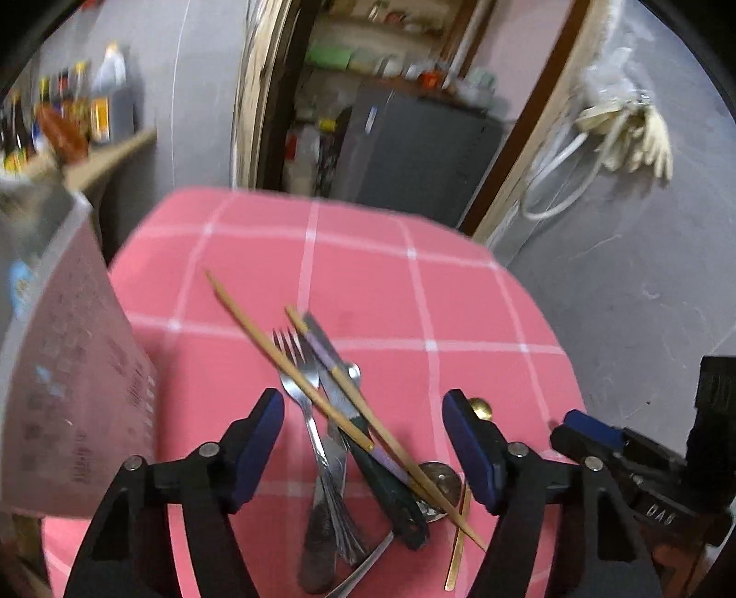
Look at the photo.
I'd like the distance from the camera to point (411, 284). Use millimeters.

255 millimeters

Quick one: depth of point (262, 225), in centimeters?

25.4 centimeters

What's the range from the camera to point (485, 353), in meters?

0.228 meters

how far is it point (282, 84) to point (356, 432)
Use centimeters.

140.3 centimeters

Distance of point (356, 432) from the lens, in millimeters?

164 millimeters

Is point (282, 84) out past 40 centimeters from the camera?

yes

